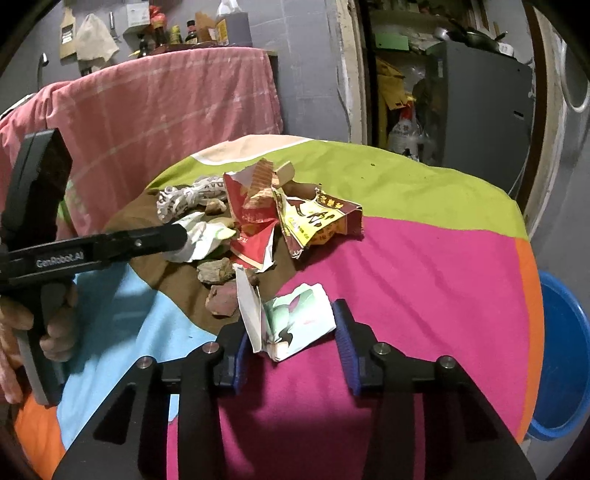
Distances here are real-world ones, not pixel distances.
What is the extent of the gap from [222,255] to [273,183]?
6.7 centimetres

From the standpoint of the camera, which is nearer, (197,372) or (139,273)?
(197,372)

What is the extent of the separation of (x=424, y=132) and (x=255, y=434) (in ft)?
5.284

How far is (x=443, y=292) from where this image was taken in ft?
0.372

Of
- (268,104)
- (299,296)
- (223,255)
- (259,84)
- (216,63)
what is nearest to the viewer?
(299,296)

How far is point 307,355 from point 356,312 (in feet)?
0.116

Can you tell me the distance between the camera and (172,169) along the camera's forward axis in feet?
0.988

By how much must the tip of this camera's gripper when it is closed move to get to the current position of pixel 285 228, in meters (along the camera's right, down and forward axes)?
(-0.006, -0.049, 0.027)

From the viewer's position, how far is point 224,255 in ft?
0.553

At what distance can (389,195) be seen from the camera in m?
0.202

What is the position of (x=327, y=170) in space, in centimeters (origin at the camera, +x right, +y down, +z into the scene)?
(4.2, -9.1, 26.1)

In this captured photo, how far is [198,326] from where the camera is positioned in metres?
0.122

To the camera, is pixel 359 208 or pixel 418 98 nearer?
pixel 359 208

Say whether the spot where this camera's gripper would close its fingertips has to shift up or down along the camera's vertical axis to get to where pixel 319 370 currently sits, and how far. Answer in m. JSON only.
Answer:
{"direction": "down", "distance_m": 0.022}

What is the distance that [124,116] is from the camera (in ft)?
0.763

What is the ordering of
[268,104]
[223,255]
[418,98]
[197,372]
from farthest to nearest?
[418,98] > [268,104] > [223,255] > [197,372]

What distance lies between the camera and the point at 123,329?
0.119 metres

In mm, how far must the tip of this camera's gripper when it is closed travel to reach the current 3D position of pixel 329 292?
23

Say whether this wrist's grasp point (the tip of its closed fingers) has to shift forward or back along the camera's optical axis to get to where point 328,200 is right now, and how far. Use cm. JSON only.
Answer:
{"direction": "forward", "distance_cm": 3.5}

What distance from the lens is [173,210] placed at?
0.206 m

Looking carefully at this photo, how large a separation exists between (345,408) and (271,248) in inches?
4.42

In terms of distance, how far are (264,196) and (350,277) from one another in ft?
0.277

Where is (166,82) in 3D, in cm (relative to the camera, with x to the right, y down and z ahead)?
(-21.6, -28.2, 26.8)

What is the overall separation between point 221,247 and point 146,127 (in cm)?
28.9

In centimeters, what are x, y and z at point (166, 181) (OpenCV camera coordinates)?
(-19.4, -9.9, 30.2)

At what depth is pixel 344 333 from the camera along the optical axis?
9.1 centimetres

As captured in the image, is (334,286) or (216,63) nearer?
(334,286)
